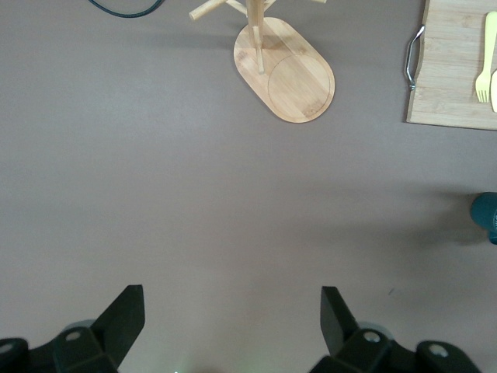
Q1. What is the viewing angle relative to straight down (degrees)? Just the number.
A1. 8

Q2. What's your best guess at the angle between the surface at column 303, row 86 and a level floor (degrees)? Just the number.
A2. 0

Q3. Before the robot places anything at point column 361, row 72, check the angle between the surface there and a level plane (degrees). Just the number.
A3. 0

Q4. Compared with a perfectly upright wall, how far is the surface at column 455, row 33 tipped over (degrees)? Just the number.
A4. 90

